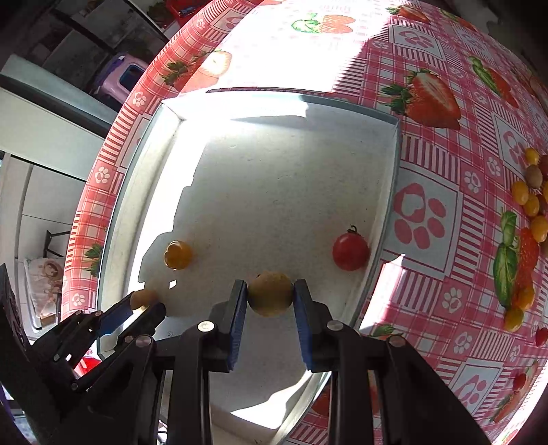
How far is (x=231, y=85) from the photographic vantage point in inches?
7.16

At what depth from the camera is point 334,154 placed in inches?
5.41

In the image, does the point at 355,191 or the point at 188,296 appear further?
the point at 188,296

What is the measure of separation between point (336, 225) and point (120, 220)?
18.9 centimetres

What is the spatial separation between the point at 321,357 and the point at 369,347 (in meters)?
0.020

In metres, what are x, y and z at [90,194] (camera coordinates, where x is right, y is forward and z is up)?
(-0.185, 0.158, 0.041)

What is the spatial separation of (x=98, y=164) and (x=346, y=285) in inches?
9.77

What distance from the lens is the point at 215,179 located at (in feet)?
0.535

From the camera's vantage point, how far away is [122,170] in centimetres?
18.3

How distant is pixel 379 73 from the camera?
0.444 feet

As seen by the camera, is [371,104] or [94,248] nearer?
[371,104]

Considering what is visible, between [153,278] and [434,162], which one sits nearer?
[434,162]

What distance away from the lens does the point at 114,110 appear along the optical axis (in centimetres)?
84.5

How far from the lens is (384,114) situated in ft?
0.331

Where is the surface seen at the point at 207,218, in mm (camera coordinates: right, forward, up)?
(-48, 160, 12)

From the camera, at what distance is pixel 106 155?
0.160 m

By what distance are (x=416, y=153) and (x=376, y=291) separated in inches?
4.14
